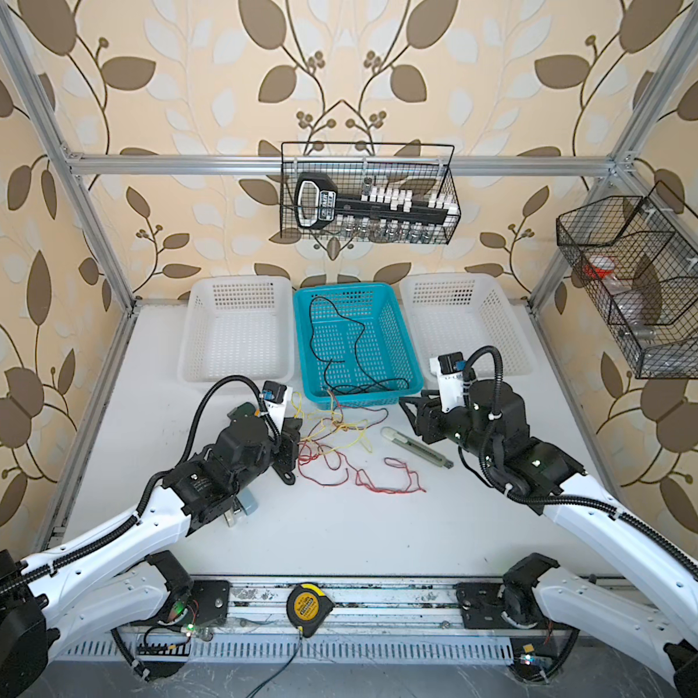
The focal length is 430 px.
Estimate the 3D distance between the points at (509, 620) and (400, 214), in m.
0.75
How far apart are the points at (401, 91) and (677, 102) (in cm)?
50.9
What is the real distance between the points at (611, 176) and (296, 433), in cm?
87.3
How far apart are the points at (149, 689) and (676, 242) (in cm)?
116.1
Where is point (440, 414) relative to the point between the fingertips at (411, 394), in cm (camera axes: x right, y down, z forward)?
2.2, 2.0, -10.0
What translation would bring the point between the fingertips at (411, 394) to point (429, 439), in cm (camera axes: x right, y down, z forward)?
0.7, 6.2, -9.1
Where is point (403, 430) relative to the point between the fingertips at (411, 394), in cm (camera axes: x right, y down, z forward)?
2.8, 10.2, 18.2
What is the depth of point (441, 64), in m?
0.80
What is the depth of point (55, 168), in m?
0.92
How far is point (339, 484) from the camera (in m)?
0.89
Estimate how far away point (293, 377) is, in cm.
94.6
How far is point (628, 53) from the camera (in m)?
0.78
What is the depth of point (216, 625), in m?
0.73
